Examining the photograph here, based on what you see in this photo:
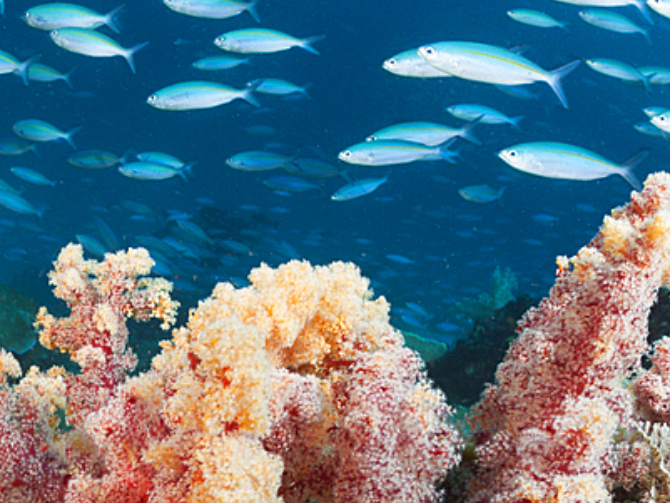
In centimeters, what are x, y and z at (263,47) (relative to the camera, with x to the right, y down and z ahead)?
(-84, -231, 889)

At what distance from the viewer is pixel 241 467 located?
1541mm

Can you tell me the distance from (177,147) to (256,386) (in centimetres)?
4883

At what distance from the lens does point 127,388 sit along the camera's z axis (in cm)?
193

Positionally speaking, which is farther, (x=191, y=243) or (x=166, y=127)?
(x=166, y=127)

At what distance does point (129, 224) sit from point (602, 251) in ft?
117

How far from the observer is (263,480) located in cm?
156

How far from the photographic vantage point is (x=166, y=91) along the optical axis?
894 cm

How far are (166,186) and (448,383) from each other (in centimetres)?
4335

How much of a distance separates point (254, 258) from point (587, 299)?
15267mm

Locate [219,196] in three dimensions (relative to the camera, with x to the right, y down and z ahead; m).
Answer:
(-7.35, -3.36, 48.43)

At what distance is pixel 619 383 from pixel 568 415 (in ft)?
0.69

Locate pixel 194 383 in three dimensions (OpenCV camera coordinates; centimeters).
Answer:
(-30, 29, 162)

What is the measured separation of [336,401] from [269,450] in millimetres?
231

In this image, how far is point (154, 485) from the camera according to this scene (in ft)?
5.69

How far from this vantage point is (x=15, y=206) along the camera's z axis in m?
12.3

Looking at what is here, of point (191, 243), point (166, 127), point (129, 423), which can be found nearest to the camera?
point (129, 423)

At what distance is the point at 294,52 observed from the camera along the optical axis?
148ft

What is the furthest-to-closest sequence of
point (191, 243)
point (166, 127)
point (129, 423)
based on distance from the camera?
point (166, 127) > point (191, 243) > point (129, 423)

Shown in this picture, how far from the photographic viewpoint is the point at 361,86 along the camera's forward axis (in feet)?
155

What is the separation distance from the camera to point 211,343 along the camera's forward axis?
1.61 meters
